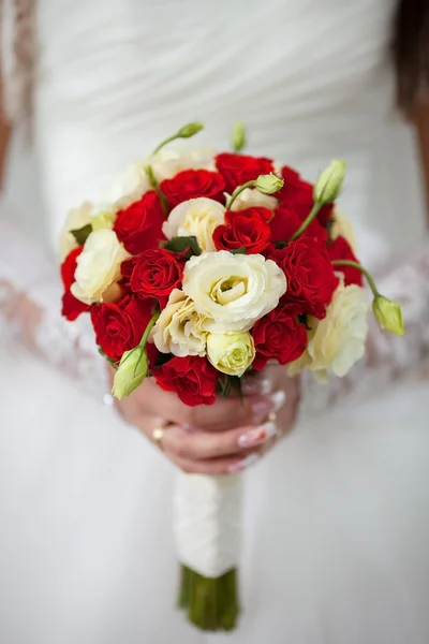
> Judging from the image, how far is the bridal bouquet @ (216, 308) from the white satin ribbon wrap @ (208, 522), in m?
~0.229 m
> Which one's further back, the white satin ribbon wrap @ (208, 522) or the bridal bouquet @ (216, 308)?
It's the white satin ribbon wrap.
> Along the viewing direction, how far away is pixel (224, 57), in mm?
Close to 840 mm.
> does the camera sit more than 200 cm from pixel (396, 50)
no
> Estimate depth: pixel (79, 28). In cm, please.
Approximately 83.3 cm.
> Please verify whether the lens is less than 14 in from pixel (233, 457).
no
